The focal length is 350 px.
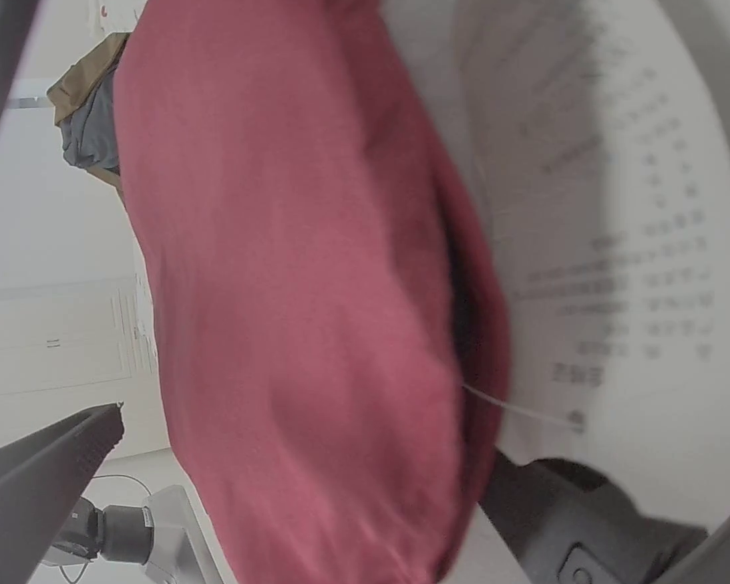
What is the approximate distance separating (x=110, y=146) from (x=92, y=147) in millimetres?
56

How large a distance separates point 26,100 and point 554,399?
413.3 centimetres

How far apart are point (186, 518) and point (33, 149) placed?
3668 millimetres

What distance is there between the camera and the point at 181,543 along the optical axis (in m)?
0.370

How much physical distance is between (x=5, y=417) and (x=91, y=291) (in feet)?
4.518

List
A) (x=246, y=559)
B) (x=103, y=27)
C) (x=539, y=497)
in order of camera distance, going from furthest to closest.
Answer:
(x=103, y=27) > (x=246, y=559) > (x=539, y=497)

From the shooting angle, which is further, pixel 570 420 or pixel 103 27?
pixel 103 27

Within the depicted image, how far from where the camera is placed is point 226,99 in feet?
0.252

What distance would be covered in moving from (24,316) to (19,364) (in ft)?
1.338

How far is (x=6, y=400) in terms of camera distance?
1.831 meters

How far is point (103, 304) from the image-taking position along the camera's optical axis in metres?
2.320

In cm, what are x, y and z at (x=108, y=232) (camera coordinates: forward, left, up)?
(270.0, 243.7, 52.2)

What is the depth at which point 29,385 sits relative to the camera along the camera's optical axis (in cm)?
195.5

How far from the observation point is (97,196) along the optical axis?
2.596 metres

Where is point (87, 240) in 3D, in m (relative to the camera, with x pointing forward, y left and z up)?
(2.578, 2.593, 0.420)

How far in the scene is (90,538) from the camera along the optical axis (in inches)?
12.26

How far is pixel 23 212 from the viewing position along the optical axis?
2.135 meters

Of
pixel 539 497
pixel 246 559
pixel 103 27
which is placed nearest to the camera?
pixel 539 497

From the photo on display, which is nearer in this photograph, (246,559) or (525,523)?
(525,523)

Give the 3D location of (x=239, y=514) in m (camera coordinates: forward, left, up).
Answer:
(0.111, 0.041, -0.082)

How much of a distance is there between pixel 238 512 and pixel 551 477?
0.103 metres

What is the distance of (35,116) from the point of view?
205.9 cm

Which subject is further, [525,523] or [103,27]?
[103,27]
